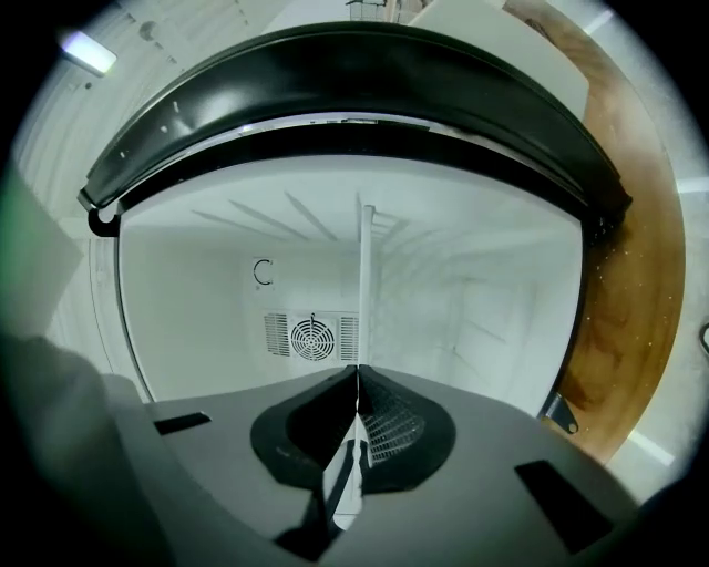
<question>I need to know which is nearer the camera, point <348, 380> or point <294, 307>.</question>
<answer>point <348, 380></answer>
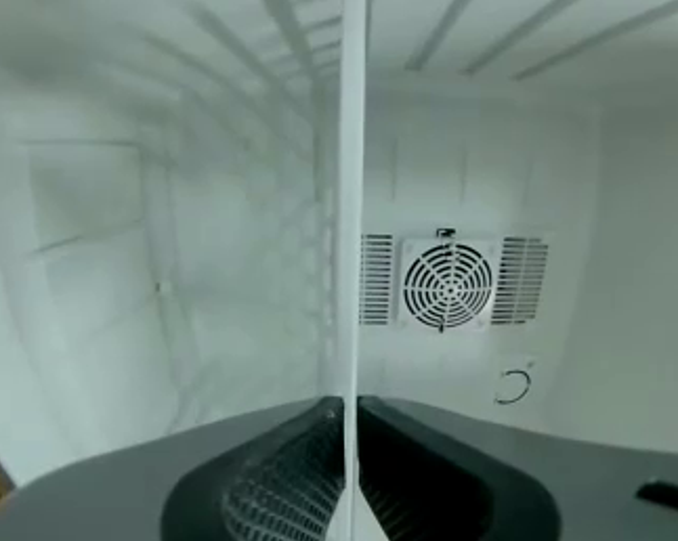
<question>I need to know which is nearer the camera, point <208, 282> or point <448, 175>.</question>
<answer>point <448, 175></answer>
